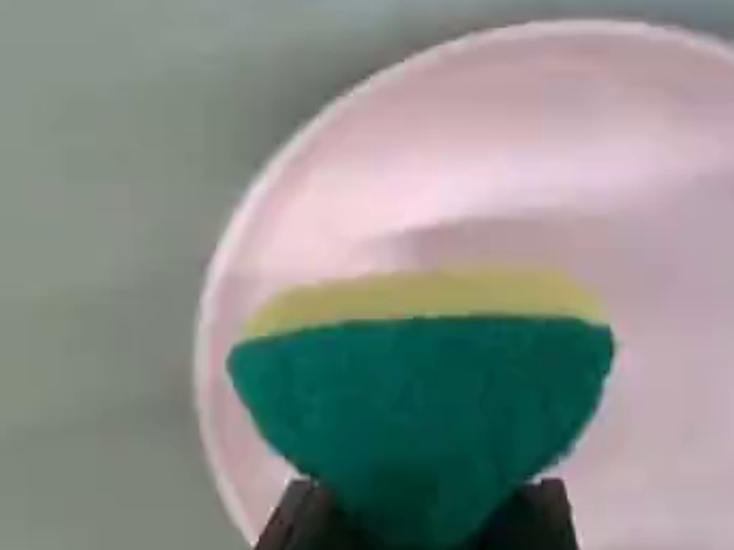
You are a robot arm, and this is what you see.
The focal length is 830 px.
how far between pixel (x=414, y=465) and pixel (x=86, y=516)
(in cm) 18.6
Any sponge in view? yep
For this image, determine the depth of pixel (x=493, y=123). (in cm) 21.1
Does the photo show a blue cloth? nope
